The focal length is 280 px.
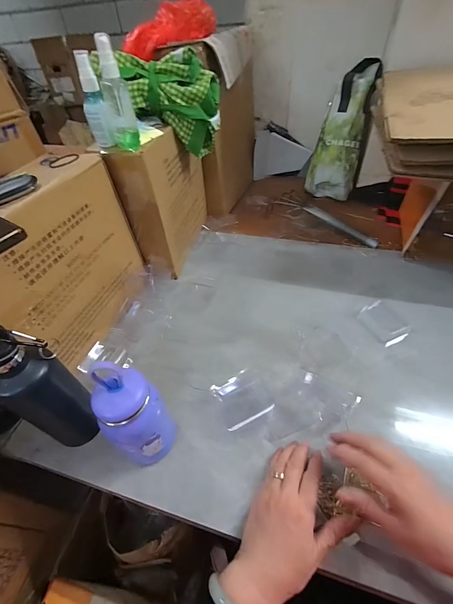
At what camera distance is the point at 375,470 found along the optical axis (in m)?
0.285

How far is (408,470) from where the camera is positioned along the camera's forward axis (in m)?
0.272

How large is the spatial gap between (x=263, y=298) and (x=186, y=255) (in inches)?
9.09

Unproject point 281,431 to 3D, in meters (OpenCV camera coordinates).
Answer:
(0.080, 0.188, 0.406)

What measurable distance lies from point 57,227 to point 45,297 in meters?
0.101

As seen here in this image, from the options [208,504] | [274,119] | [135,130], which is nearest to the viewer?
[208,504]

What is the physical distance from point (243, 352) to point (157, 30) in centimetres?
67.3

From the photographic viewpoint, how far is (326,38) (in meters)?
0.769

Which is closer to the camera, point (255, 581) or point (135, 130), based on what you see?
point (255, 581)

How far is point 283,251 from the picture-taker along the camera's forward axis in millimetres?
699

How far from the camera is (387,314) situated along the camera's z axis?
0.534 m

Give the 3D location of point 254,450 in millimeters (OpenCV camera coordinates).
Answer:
(39, 209, 394)

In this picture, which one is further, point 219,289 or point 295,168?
point 295,168

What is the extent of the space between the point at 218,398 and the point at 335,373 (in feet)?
0.636

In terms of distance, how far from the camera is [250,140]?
932 mm

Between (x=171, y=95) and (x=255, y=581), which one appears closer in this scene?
(x=255, y=581)

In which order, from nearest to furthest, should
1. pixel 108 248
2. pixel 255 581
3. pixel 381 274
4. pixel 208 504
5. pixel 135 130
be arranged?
pixel 255 581
pixel 208 504
pixel 135 130
pixel 108 248
pixel 381 274

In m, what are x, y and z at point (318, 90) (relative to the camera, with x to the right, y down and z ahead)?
(0.276, -0.633, 0.853)

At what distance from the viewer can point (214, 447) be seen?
399mm

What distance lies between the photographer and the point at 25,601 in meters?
0.511

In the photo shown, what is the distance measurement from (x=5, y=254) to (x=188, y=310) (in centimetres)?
31.2

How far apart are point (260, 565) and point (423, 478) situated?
7.21 inches

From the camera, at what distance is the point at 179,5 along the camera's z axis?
0.577 metres
